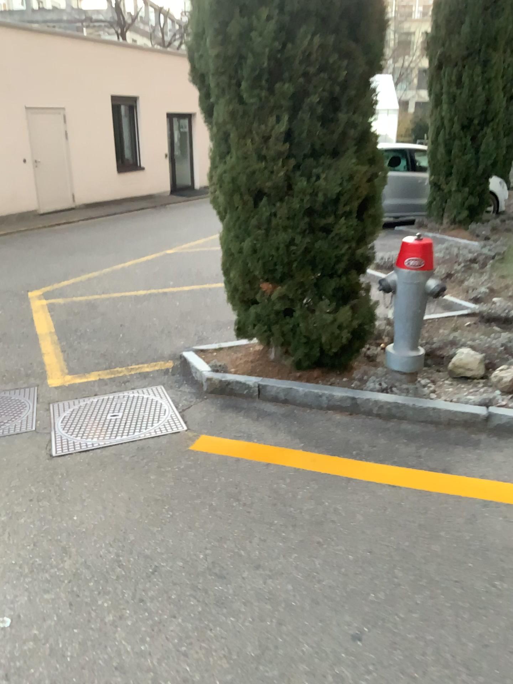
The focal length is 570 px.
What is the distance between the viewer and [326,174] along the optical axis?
2.99m

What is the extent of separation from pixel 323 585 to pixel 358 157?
216 cm

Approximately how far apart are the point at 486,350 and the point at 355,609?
88.5 inches

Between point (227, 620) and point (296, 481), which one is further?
point (296, 481)

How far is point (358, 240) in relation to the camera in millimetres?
3223

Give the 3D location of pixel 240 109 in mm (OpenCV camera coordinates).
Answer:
(-77, -1152, 2924)

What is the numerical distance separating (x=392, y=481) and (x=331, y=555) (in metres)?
0.54

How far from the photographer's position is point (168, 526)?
2266mm

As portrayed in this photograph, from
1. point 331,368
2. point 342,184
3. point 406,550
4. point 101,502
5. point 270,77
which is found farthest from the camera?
point 331,368

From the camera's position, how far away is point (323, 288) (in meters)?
3.28

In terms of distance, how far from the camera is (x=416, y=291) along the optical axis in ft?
10.5

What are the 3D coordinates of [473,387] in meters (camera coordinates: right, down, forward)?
(1.24, 0.30, 3.24)

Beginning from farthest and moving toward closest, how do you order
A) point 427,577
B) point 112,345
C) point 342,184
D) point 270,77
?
point 112,345 > point 342,184 > point 270,77 > point 427,577

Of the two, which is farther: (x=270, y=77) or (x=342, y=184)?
(x=342, y=184)

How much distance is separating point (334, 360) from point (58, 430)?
5.41ft

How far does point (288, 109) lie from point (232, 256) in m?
0.90

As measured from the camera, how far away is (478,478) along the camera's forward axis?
246cm

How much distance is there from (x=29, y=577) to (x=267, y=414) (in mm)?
1464

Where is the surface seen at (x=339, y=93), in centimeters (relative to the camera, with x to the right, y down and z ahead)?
(43, -123, 291)

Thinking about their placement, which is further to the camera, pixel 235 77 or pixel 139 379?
pixel 139 379

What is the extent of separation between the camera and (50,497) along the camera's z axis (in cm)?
248

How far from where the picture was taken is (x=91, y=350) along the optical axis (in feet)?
14.3

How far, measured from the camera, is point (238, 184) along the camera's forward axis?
3102 millimetres
